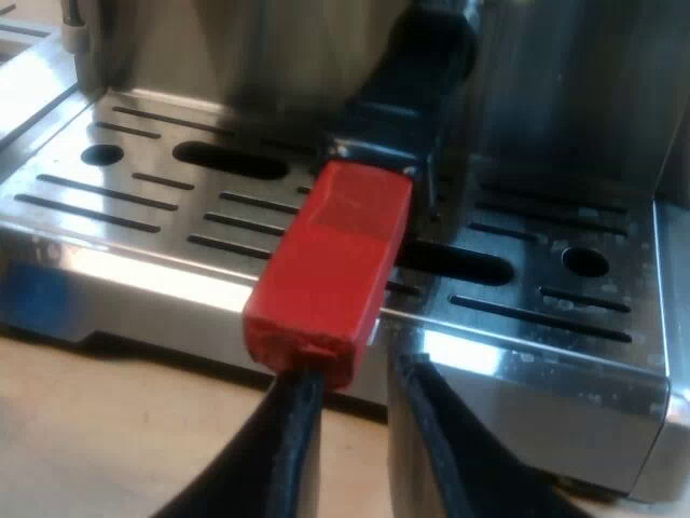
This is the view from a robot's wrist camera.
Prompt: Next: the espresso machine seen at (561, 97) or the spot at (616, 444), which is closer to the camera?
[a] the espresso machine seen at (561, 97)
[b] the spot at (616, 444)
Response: b

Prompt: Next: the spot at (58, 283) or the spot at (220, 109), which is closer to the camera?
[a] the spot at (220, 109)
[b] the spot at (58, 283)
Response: b

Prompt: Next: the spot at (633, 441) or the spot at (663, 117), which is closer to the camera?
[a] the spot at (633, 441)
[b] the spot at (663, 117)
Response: a

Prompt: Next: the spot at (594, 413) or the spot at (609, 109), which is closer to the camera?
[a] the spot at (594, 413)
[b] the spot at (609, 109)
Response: a

